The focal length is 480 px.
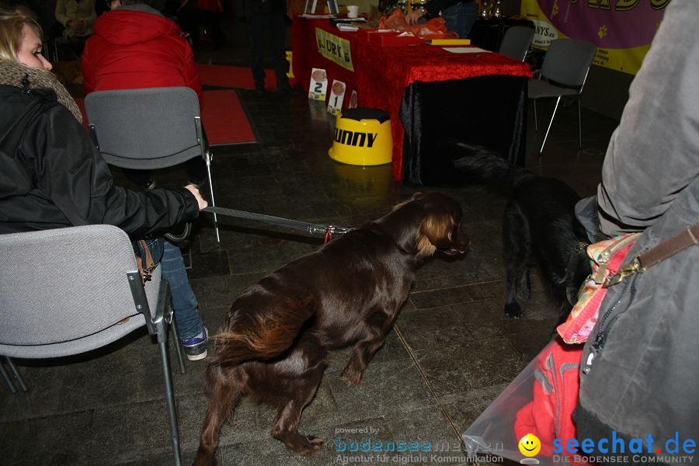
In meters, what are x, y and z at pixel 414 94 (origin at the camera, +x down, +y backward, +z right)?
(-1.12, -3.85, 0.52)

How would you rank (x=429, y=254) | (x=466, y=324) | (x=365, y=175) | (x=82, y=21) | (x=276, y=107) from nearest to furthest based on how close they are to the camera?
(x=429, y=254), (x=466, y=324), (x=365, y=175), (x=276, y=107), (x=82, y=21)

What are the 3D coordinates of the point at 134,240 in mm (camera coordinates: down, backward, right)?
(27, -1761, -794)

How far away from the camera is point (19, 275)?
1.25 meters

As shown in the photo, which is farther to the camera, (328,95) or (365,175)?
(328,95)

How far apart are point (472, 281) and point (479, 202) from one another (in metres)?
1.18

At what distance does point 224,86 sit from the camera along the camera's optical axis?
748cm

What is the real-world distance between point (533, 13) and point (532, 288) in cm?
614

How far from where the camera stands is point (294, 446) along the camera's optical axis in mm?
1807

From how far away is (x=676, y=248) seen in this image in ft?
2.79

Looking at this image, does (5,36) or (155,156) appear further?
(155,156)

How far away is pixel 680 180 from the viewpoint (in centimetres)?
81

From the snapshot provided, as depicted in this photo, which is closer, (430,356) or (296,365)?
(296,365)

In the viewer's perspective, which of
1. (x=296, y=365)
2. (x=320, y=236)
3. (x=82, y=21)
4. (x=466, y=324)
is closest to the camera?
(x=296, y=365)

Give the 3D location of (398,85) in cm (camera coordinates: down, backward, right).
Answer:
(-125, -401, 41)

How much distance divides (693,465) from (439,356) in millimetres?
1430

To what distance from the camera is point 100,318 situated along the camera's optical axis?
57.0 inches

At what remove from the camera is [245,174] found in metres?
4.42

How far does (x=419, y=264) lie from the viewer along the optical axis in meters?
2.16

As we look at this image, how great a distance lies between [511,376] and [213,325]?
152 centimetres

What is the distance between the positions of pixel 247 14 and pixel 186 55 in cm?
389

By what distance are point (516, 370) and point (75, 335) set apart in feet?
6.10

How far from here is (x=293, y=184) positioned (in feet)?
13.9
